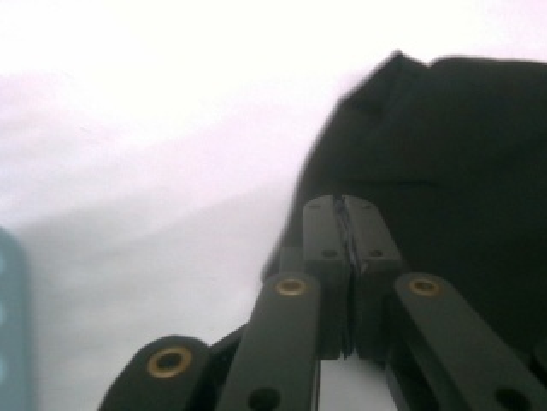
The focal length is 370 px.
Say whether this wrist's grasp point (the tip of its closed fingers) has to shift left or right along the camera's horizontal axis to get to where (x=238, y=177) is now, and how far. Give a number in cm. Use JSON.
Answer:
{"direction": "left", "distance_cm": 3.2}

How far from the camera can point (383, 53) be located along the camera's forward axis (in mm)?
180

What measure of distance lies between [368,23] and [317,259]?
0.509 feet

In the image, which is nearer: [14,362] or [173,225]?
[14,362]

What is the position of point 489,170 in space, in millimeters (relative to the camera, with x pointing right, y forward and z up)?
(104, 170, 17)

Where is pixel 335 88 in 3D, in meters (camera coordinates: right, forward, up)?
(0.029, 0.170, 0.054)

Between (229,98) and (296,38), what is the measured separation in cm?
5.0

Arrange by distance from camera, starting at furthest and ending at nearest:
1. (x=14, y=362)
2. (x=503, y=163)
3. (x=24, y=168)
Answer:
(x=503, y=163) > (x=24, y=168) > (x=14, y=362)

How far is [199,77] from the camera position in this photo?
0.171m

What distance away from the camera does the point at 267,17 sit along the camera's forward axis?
0.188m

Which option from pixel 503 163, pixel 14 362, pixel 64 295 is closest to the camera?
pixel 14 362

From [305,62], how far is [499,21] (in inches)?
4.48

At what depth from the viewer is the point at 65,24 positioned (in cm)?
18.4

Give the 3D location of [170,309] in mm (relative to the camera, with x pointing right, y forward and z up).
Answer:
(-34, 127, -35)

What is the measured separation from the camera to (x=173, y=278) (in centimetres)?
13.2

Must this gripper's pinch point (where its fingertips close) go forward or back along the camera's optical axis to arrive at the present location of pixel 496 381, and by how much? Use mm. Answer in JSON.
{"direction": "back", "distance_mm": 62}

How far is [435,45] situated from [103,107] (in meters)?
0.161

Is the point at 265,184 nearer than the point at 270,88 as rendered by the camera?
Yes

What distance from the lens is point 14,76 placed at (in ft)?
0.556

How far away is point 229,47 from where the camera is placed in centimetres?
17.9

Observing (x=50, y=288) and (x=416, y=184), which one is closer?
(x=50, y=288)

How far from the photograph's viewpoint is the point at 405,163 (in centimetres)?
16.9

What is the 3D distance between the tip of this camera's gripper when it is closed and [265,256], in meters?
0.032

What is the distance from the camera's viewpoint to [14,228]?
139 mm

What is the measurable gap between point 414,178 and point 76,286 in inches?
5.61

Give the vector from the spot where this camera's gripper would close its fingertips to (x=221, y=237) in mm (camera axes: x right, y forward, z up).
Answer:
(-37, 26, -4)
